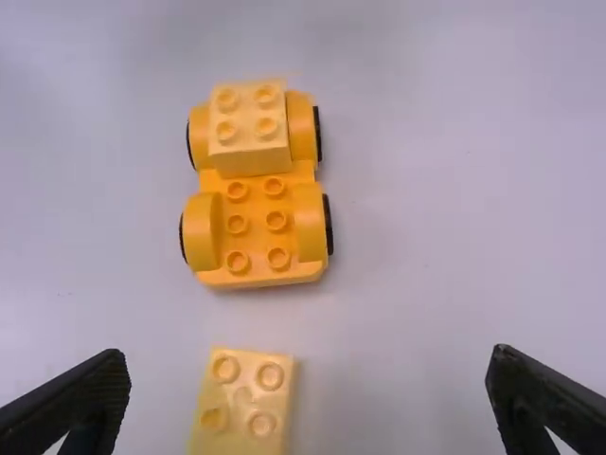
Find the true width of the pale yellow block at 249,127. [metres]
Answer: Approximately 0.03 metres.
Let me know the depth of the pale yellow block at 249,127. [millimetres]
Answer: Approximately 148 millimetres.
